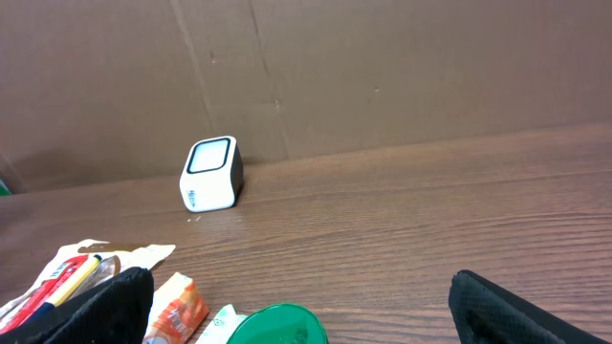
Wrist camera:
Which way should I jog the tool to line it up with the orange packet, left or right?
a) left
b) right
a) left

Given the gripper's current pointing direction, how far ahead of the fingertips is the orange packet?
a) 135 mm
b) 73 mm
a) 135 mm

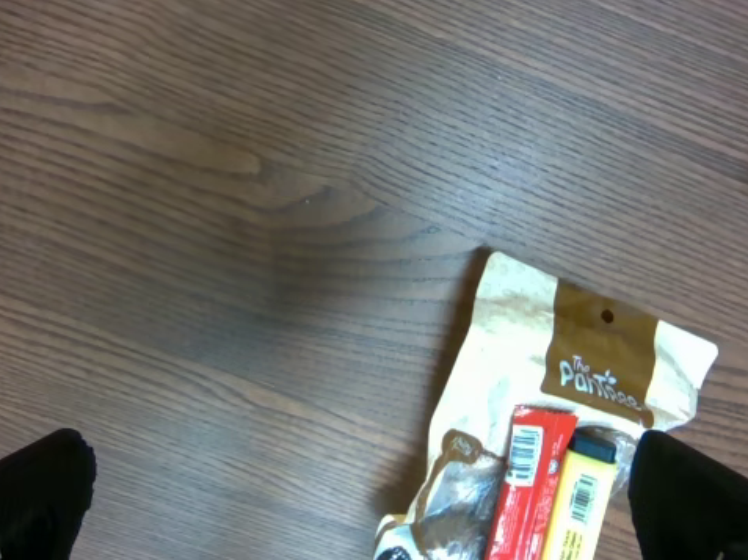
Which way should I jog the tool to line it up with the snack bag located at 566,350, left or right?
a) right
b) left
a) right

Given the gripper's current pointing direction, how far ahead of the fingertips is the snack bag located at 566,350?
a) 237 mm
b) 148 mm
b) 148 mm

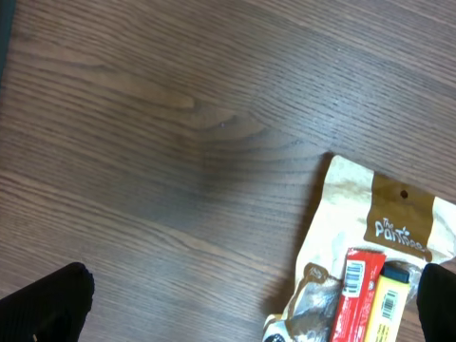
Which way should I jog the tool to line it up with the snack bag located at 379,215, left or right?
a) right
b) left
a) right

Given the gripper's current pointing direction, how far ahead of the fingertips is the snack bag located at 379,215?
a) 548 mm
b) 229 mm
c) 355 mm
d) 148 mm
d) 148 mm

